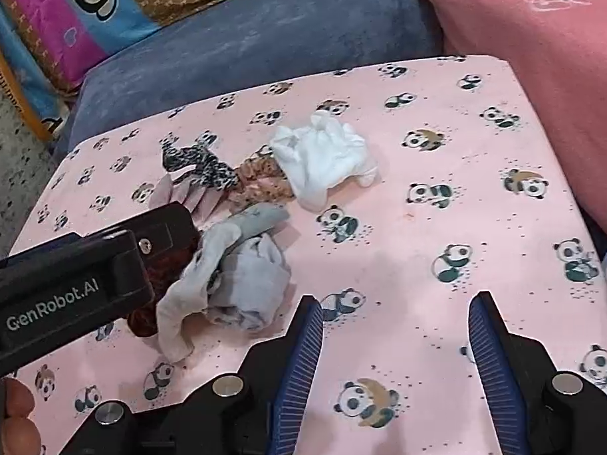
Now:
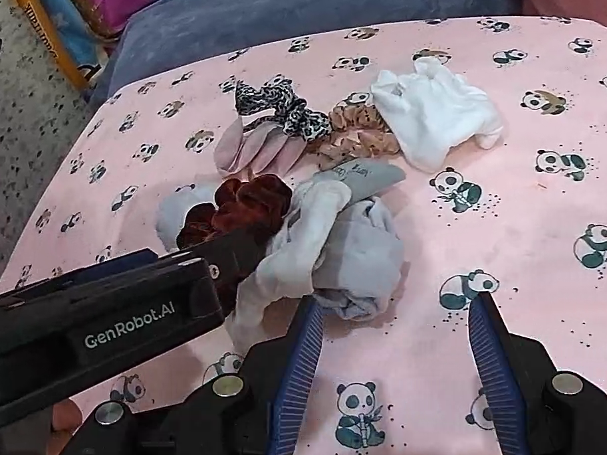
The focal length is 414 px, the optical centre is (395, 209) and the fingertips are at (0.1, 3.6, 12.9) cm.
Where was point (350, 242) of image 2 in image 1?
[239, 270]
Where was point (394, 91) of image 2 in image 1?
[289, 143]
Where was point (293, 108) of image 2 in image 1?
[207, 164]
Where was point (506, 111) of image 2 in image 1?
[387, 152]
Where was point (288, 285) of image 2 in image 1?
[188, 303]
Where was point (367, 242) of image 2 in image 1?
[254, 269]
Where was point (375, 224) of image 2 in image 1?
[261, 255]
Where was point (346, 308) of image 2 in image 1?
[240, 322]
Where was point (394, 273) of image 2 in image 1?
[277, 294]
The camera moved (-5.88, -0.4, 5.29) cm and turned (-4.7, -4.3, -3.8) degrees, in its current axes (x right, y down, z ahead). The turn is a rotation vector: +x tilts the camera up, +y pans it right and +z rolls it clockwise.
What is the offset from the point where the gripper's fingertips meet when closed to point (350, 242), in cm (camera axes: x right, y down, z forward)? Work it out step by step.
Same point in image 1: (239, 270)
Lens distortion: too large to triangulate
Depth by eye ≈ 20.2 cm
Right of the camera = (x − centre x) × depth ÷ focal length = (350 − 395) × 20.2 ÷ 414 = -2.2 cm
Down from the camera = (y − centre y) × depth ÷ focal length = (242 − 209) × 20.2 ÷ 414 = 1.6 cm
Offset = (right, down, depth) − fingertips = (-2.2, 1.6, 20.2) − (0.1, 3.6, 12.9) = (-2.3, -2.0, 7.3) cm
Between the fingers? no
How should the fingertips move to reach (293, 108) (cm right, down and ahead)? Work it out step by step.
Same point in image 1: (207, 164)
Lens distortion: too large to triangulate
Depth by eye ≈ 27.8 cm
Right of the camera ≈ -7.1 cm
Down from the camera ≈ -7.1 cm
Offset = (right, down, depth) − fingertips = (-7.1, -7.1, 27.8) − (0.1, 3.6, 12.9) = (-7.2, -10.7, 14.9) cm
Between the fingers? no
